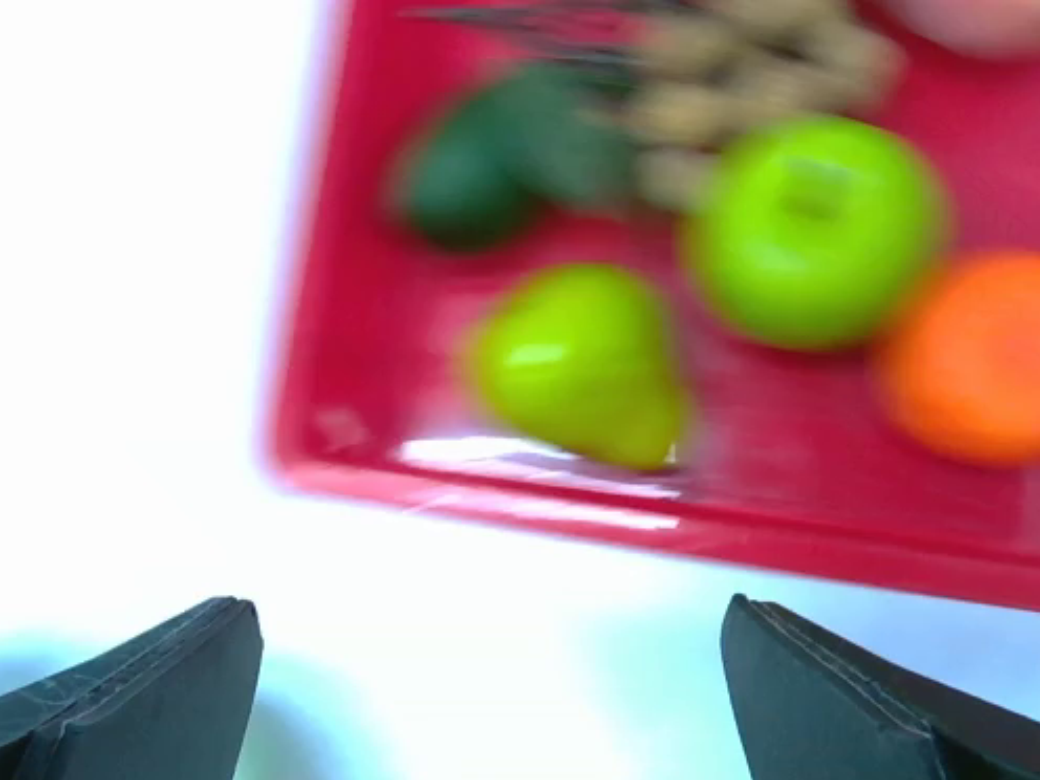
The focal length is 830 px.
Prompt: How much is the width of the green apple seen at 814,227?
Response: 8.3 cm

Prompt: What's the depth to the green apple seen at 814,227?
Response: 27.8 cm

